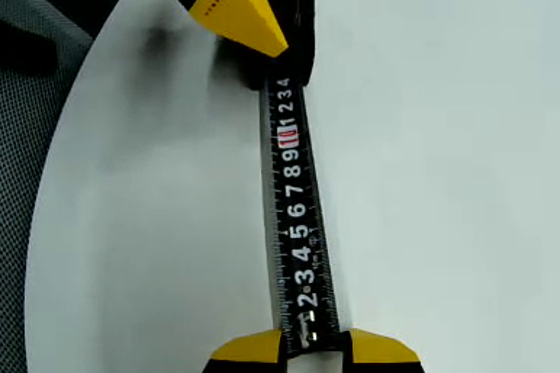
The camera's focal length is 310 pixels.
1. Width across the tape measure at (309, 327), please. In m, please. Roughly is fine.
0.02 m
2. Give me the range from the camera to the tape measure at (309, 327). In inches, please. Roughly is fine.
4 in
